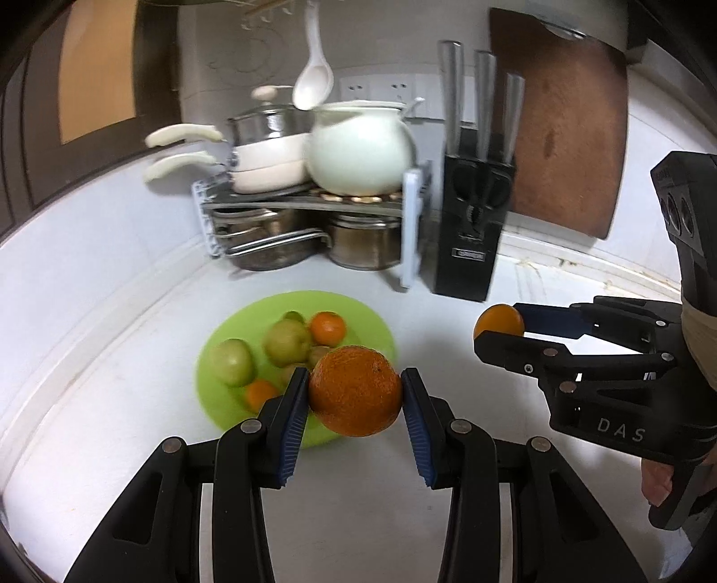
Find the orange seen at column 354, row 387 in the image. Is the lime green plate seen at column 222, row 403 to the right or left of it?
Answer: Left.
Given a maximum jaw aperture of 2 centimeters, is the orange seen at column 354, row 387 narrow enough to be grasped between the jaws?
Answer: No.
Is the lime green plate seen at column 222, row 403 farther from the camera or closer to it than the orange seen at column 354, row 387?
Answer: Farther.
